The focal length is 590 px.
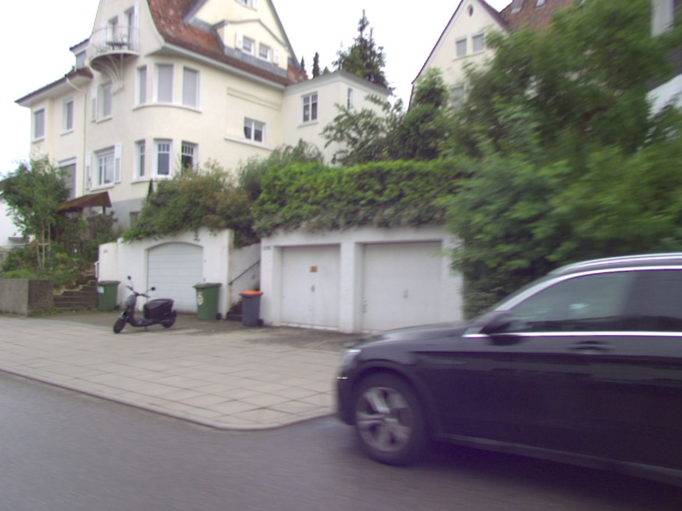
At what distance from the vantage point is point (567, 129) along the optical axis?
992cm

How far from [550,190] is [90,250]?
18.9 m

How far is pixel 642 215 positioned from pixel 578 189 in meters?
0.81

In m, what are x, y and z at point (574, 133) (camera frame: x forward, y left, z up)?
(9.36, -3.68, 1.87)

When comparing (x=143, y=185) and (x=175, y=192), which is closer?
(x=175, y=192)

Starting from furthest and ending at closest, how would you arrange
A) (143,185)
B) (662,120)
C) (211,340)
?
(143,185) > (211,340) > (662,120)

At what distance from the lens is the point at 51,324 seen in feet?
52.1

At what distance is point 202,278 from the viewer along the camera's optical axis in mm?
18175

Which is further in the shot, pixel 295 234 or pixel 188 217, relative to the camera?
pixel 188 217

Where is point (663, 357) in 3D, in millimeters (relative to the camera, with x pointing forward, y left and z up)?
(3382, -1846, -569)

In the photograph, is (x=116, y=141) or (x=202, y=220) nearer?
(x=202, y=220)

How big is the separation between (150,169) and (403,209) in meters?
15.2

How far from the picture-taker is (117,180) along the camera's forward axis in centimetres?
2604

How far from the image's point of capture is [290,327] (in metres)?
15.0

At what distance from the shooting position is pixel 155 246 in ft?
66.3

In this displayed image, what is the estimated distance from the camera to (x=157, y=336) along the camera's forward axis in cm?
1340

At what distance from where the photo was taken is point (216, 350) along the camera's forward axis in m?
10.8

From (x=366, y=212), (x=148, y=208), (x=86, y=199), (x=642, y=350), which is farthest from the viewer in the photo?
(x=86, y=199)

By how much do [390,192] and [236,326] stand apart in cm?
537

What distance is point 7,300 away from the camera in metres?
20.5

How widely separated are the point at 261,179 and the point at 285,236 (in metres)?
3.27

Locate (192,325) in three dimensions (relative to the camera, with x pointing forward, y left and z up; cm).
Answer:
(1550, 393, -180)

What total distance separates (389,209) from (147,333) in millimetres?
6357
